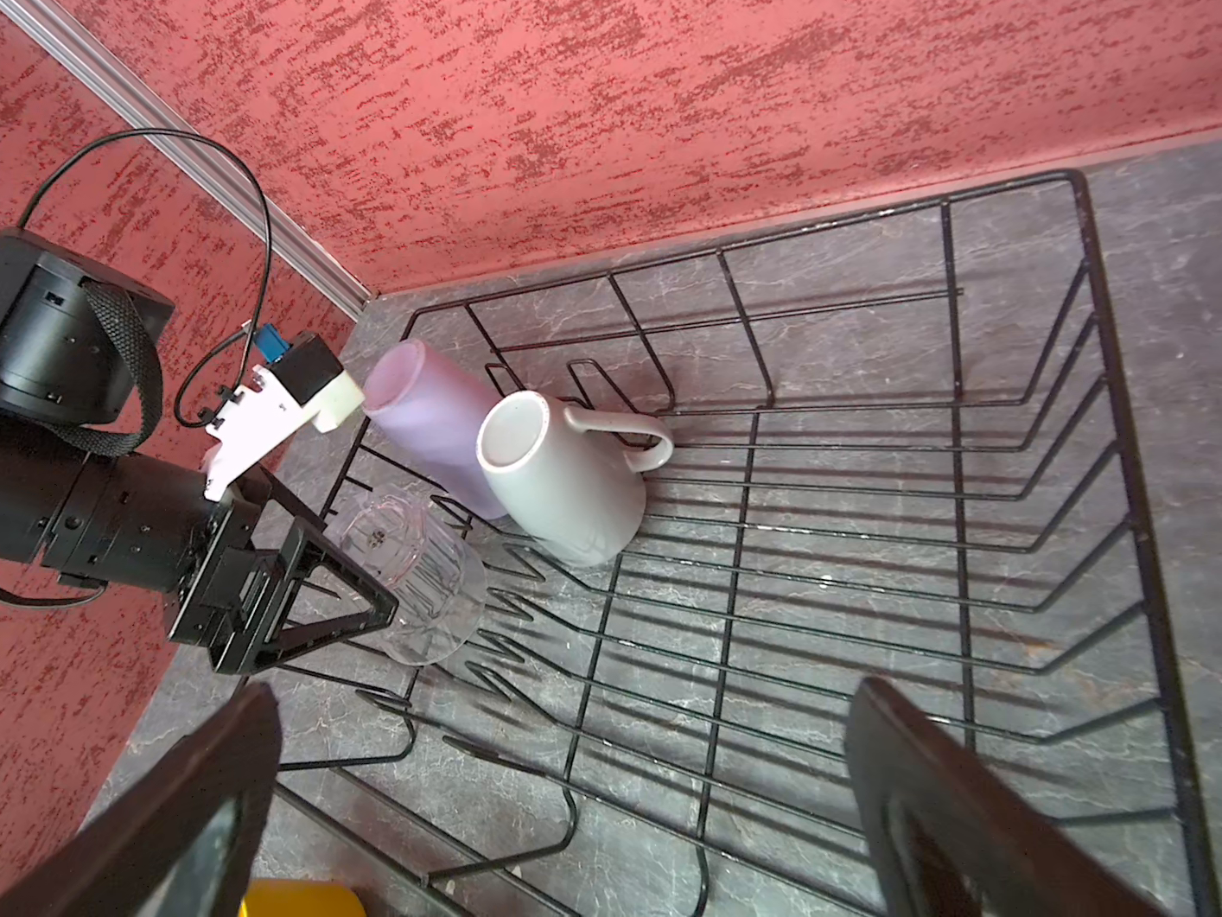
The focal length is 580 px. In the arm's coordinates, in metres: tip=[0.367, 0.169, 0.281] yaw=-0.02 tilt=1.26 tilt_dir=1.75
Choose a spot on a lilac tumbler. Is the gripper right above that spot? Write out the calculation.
Lilac tumbler: at (429, 404)
Going straight down, the gripper lands at: (874, 875)
Error right in the picture ≈ -0.176 m
Error up in the picture ≈ 0.230 m
Picture right, in the arm's axes = (cos(yaw), sin(yaw)) = (cos(-0.02), sin(-0.02)) = (1.000, -0.020)
Picture up, in the arm's axes = (-sin(yaw), cos(yaw)) = (0.020, 1.000)
Move = error right × picture right + error up × picture up = -0.176 × (1.000, -0.020) + 0.230 × (0.020, 1.000) = (-0.171, 0.234) m
Goal = tip + move = (0.367, 0.169) + (-0.171, 0.234) = (0.196, 0.403) m
Distance to move = √((-0.171)² + 0.234²) = 0.290 m
Lined up (within 0.02 m)? 0.290 ≥ 0.02, so no
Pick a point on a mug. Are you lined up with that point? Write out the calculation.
Mug: at (561, 472)
Going straight down, the gripper lands at: (874, 875)
Error right in the picture ≈ -0.091 m
Error up in the picture ≈ 0.166 m
Picture right, in the arm's axes = (cos(yaw), sin(yaw)) = (cos(-0.02), sin(-0.02)) = (1.000, -0.020)
Picture up, in the arm's axes = (-sin(yaw), cos(yaw)) = (0.020, 1.000)
Move = error right × picture right + error up × picture up = -0.091 × (1.000, -0.020) + 0.166 × (0.020, 1.000) = (-0.088, 0.168) m
Goal = tip + move = (0.367, 0.169) + (-0.088, 0.168) = (0.279, 0.337) m
Distance to move = √((-0.088)² + 0.168²) = 0.190 m
Lined up (within 0.02 m)? 0.190 ≥ 0.02, so no
